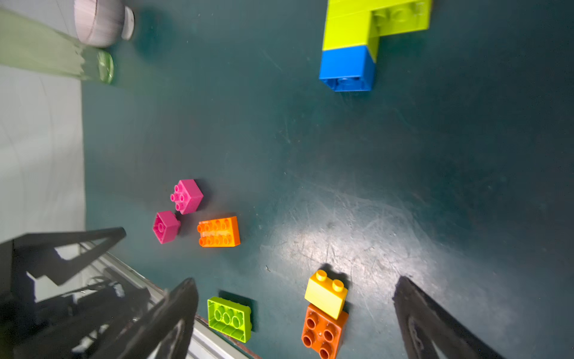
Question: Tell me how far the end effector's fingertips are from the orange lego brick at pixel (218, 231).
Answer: 18.2 centimetres

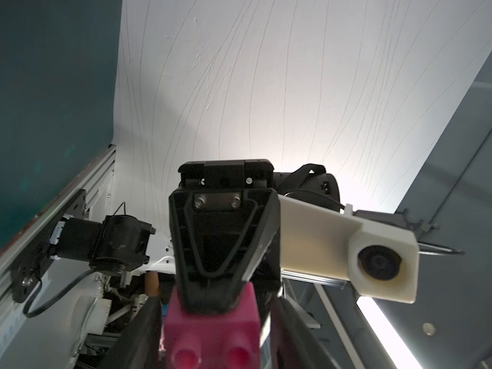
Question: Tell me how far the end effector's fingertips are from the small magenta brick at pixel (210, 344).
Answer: 1.5 centimetres

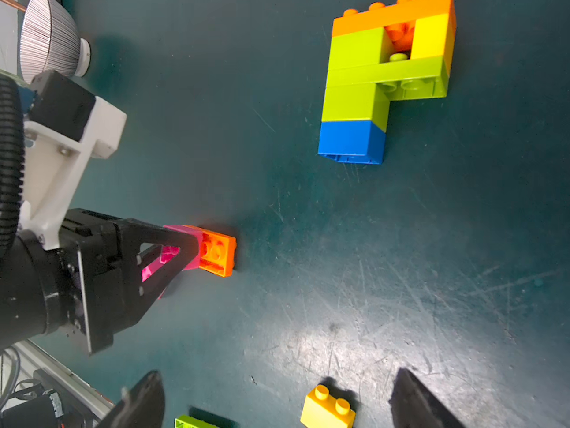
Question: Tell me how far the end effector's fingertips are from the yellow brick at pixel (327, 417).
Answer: 13.4 centimetres

